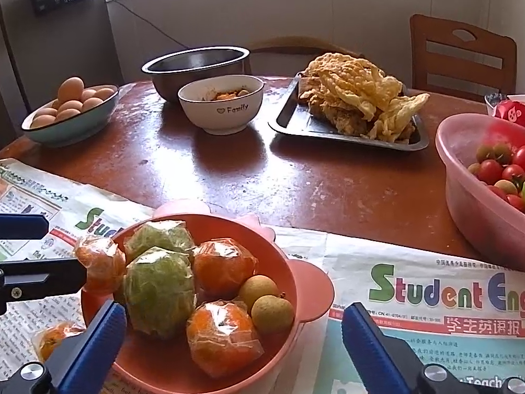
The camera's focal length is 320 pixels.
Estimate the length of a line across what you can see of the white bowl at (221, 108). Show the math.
Actual span ≈ 10.2 cm
Edge pixels: (184, 112), (263, 98)
Span in pixels = √((263 - 184)² + (112 - 98)²) = 80 px
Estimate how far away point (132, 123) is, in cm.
49.4
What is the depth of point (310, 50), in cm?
103.6
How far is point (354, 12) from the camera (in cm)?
92.4
